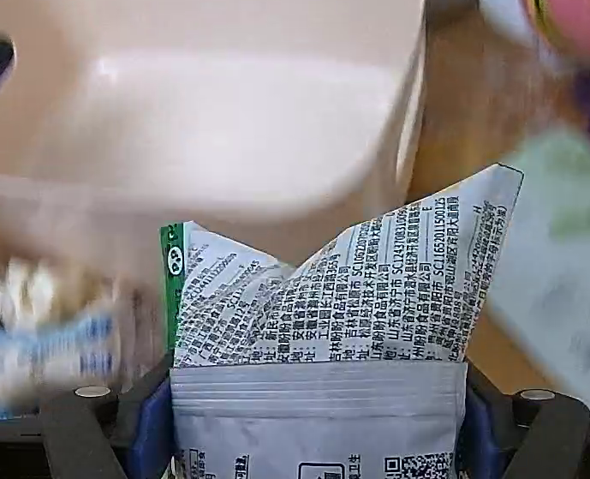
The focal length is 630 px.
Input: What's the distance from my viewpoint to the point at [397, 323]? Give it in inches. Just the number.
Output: 4.1
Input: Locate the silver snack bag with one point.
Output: [323, 389]
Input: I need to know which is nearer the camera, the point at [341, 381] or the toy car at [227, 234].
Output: No toy car in this image
